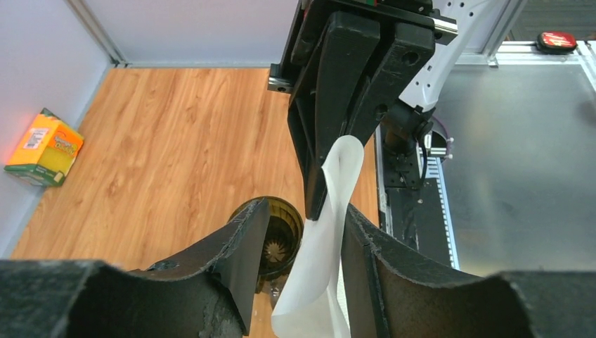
Q1. Tell me the distance from the viewpoint to the spot at <281, 229>.
A1. 17.9in

Q2. Give me the range from the camera to the spot at <88, 243>.
A2. 23.0in

Q3. Quick check: how far is the spot at <527, 138> from the spot at <153, 222>?
A3. 31.3in

Q4. Depth of the spot at <329, 60> from the viewer?
A4. 5.6in

Q5. The spot at <153, 222> vs the spot at <283, 281>: how much deeper into the scene is the first?
A5. 5.8in

Q6. For this image, is the camera closer to the spot at <366, 69> or not, when compared with the spot at <527, 138>? Yes or no?
A6. yes

Q7. How far apart are the spot at <88, 243> and the spot at <329, 60> in real space, point to point?
A7. 25.4in

